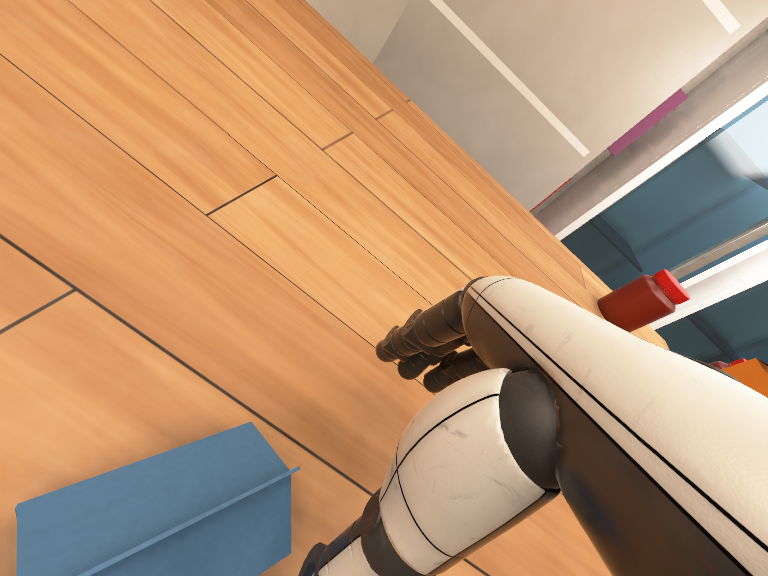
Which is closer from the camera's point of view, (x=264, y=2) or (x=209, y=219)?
(x=209, y=219)

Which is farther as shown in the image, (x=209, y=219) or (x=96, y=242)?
(x=209, y=219)

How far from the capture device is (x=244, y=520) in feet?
0.64

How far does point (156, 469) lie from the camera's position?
0.20 meters

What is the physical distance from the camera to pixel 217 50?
566 mm

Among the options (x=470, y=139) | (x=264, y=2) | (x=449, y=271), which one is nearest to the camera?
(x=449, y=271)

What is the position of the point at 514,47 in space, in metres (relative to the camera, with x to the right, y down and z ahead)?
(0.462, -0.852, 1.222)

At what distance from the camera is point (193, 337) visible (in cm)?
29.2

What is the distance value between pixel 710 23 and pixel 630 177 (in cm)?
47.3

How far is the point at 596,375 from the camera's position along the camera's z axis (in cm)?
8.3

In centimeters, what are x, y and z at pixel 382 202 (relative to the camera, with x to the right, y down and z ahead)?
(-0.3, -15.0, 60.5)

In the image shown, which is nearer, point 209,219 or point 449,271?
point 209,219

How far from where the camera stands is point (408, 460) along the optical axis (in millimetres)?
107

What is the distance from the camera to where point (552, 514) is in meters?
0.42

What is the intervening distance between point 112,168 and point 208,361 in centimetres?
21.8

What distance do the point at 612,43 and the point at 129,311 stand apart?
5.025ft

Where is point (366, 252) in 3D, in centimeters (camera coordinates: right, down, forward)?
(-2.5, -5.1, 49.8)

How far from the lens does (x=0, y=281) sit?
0.24 metres

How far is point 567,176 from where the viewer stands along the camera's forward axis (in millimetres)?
1400

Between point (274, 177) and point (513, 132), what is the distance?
47.74 inches

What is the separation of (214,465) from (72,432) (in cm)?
9.5

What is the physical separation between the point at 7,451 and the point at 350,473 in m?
0.23

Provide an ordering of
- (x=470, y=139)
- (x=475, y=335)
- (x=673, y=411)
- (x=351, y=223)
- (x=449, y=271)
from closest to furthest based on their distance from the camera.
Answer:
(x=673, y=411), (x=475, y=335), (x=351, y=223), (x=449, y=271), (x=470, y=139)
